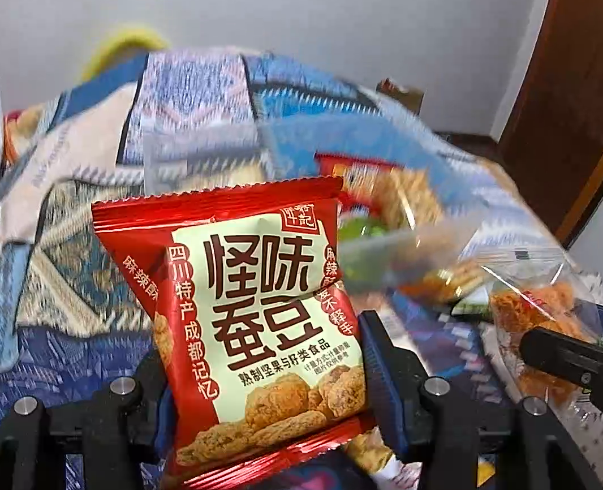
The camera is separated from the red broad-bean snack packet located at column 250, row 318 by 97 millimetres.
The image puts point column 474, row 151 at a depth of 1943 millimetres.
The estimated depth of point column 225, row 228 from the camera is 97 millimetres.
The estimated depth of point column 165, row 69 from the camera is 465 millimetres.
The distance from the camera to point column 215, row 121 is 425 millimetres.
